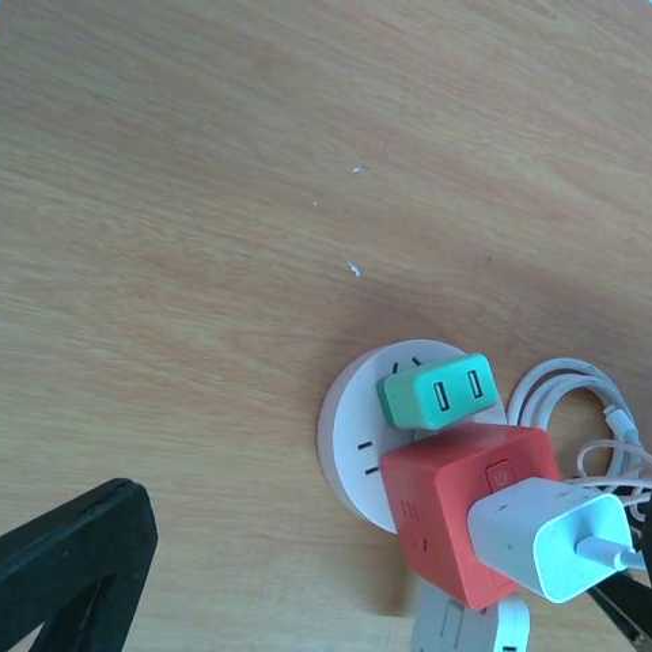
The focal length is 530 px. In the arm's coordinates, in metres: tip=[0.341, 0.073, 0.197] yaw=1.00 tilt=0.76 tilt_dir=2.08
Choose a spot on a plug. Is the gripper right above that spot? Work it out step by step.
Plug: pixel (428, 397)
Spot straight below the gripper: (243, 455)
Gap right in the picture: about 0.064 m
Gap up in the picture: about 0.028 m
Picture right, in the arm's axes = (cos(yaw), sin(yaw)) = (cos(1.00), sin(1.00)) = (0.540, 0.841)
Picture up, in the arm's axes = (-sin(yaw), cos(yaw)) = (-0.841, 0.540)
Move = gap right * picture right + gap up * picture up = 0.064 * (0.540, 0.841) + 0.028 * (-0.841, 0.540) = (0.011, 0.069) m
Target = tip + move = (0.341, 0.073) + (0.011, 0.069) = (0.352, 0.142) m
Length of the move = sqrt(0.011^2 + 0.069^2) = 0.070 m
Lined up (within 0.02 m)? 0.070 >= 0.02, so no
